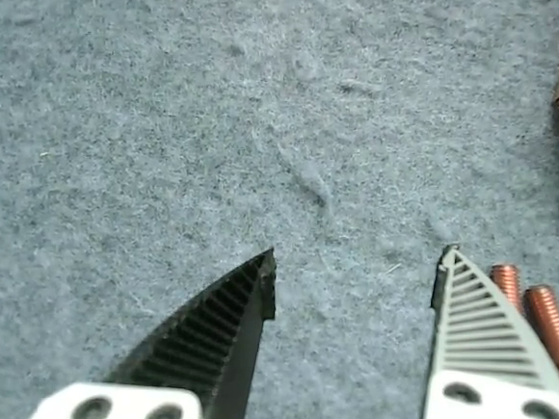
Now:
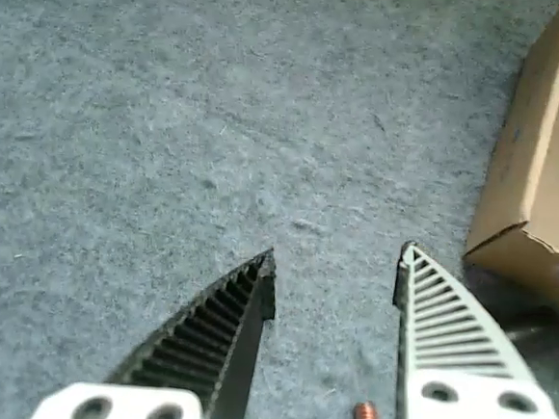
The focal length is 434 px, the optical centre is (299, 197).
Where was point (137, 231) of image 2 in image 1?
[166, 112]
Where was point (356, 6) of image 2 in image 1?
out of view
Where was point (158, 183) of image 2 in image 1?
[181, 55]
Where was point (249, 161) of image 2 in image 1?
[281, 17]
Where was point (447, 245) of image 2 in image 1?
[532, 91]
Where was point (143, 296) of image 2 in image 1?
[183, 180]
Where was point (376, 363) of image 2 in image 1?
[445, 234]
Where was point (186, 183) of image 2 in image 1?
[212, 52]
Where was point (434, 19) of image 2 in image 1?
out of view
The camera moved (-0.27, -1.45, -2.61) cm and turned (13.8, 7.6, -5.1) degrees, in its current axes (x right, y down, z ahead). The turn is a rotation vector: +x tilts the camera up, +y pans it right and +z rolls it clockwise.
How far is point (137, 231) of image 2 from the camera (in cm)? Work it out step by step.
Match in image 1: (166, 112)
Lens distortion: small
Corrected for the turn = (166, 112) rotated by (-13.8, -7.6, 5.1) degrees = (107, 202)
Disparity in x = 107 - 137 = -30 px
Pixels from centre = 107 - 299 = -192 px
Depth = (focal length · move right - pixels from centre · move ahead) / disparity = (434 · (-0.27) - (-192) · (-2.61)) / (-30) = (-117.18 - 501.12) / (-30) = -618.3 / (-30) = 20.6 cm
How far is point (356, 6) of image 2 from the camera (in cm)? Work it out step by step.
Match in image 1: out of view, so can't triangulate
Estimated depth ≈ 28.4 cm
